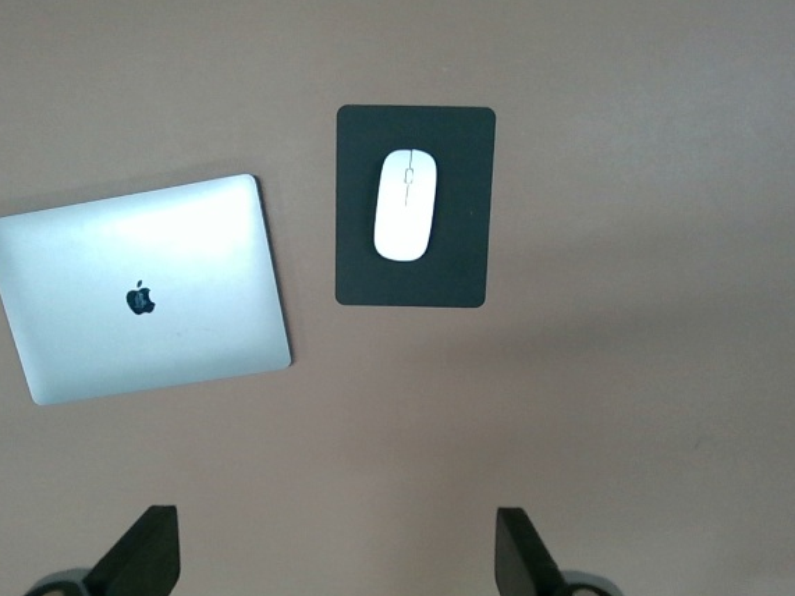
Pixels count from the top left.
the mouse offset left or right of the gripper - 48 mm to the right
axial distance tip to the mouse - 400 mm
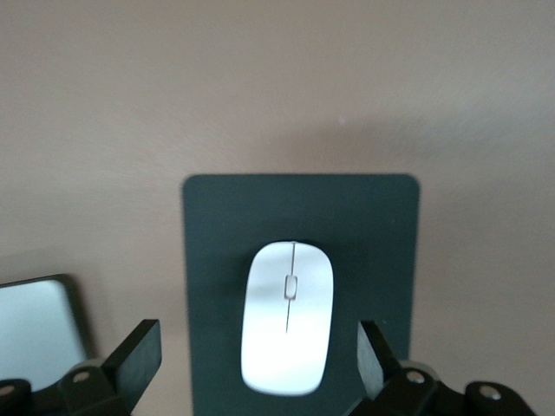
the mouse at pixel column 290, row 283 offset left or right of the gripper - 17 mm to the right
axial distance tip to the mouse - 54 mm
